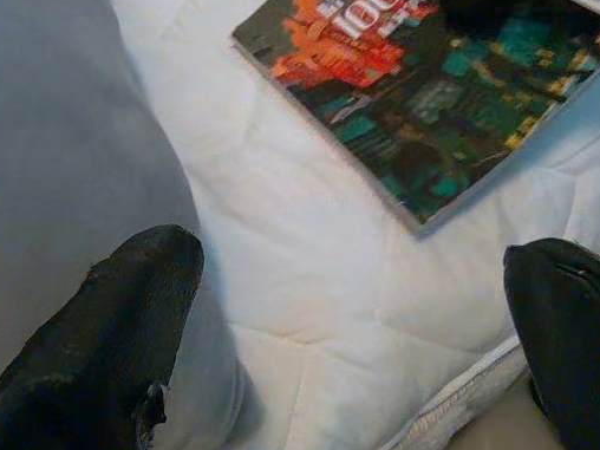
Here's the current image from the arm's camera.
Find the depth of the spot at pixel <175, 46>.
356 mm
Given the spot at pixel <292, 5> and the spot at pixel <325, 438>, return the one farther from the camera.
the spot at pixel <292, 5>
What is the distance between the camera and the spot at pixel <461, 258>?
270 mm
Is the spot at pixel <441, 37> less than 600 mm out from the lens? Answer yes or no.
yes
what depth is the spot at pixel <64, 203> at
162 mm
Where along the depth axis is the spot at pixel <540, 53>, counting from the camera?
268 mm
